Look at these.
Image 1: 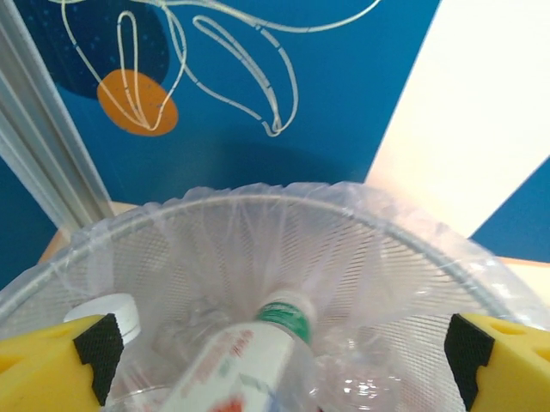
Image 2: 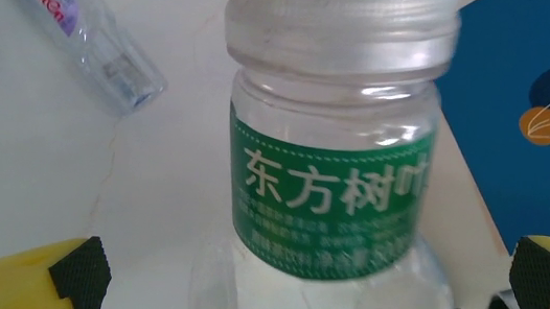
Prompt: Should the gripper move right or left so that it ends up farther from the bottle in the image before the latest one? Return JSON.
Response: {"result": "right"}

